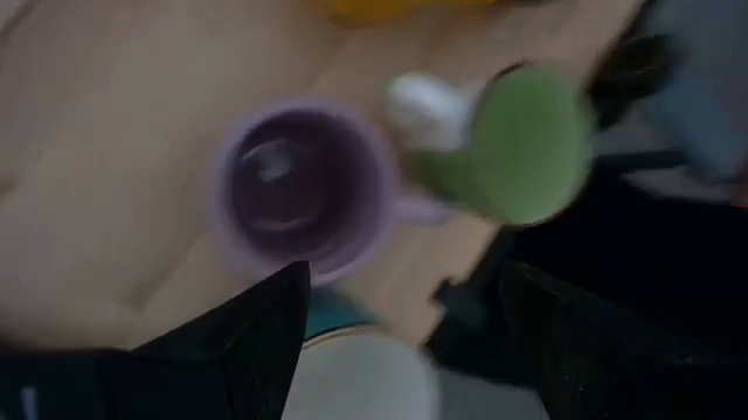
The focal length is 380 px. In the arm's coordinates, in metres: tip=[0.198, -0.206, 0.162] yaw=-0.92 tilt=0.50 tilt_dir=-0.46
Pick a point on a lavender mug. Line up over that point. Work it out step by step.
Lavender mug: pixel (310, 203)
Where the gripper would land: (328, 235)
Offset right in the image ~ -0.005 m
Offset up in the image ~ 0.014 m
Image right, in the arm's axes = (cos(yaw), sin(yaw)) = (cos(-0.92), sin(-0.92)) = (0.606, -0.796)
Image up, in the arm's axes = (-sin(yaw), cos(yaw)) = (0.796, 0.606)
Move = offset right * image right + offset up * image up = -0.005 * (0.606, -0.796) + 0.014 * (0.796, 0.606) = (0.008, 0.012) m
Target = tip + move = (0.198, -0.206) + (0.008, 0.012) = (0.206, -0.194) m
Distance to move = sqrt(0.008**2 + 0.012**2) = 0.014 m
Lined up to begin with (within 0.02 m)? 0.014 < 0.02, so yes
